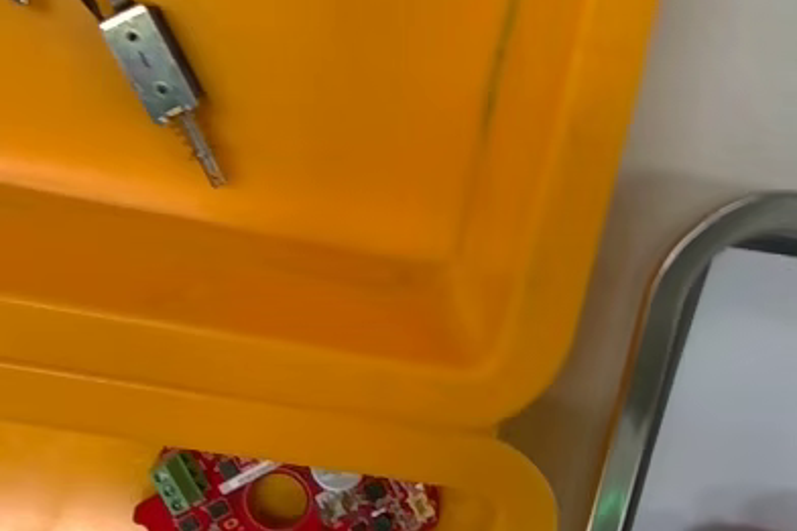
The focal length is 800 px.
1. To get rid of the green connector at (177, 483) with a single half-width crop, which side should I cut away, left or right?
Left
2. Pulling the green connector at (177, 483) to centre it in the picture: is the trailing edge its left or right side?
Left
